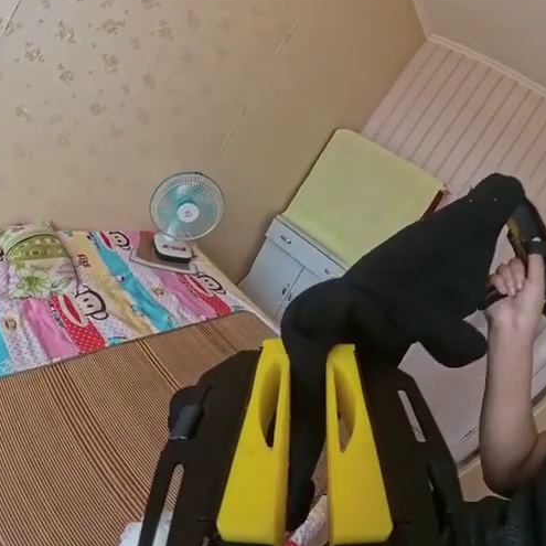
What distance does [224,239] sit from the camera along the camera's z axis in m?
2.621

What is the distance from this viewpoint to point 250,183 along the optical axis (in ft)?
8.052

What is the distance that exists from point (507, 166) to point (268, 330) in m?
2.492

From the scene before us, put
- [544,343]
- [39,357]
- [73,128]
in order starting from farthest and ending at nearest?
1. [544,343]
2. [73,128]
3. [39,357]

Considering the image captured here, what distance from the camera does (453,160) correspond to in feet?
8.007

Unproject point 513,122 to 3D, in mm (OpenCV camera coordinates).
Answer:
(2041, -1495, 2128)

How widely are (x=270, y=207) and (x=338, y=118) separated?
3.323 feet

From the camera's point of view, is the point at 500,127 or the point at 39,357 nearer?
the point at 39,357

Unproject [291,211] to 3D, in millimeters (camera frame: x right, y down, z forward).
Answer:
(170, -596, 2983)

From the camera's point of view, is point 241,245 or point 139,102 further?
point 241,245

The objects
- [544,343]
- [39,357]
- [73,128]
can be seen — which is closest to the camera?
[39,357]

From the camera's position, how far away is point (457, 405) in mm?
2422

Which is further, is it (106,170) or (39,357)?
(106,170)

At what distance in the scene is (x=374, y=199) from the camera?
257.7 centimetres

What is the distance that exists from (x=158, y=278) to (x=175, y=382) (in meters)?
0.713

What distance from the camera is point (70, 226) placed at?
1.566 metres

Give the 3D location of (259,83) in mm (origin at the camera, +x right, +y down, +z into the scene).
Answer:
(-118, -1263, 1907)

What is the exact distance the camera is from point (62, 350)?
941 millimetres

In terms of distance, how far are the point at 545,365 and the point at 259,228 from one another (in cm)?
293.2

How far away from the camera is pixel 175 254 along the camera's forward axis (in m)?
1.865

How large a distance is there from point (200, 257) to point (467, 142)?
96.72 inches

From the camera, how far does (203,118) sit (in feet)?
5.952

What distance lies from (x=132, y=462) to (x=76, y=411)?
23.8 centimetres
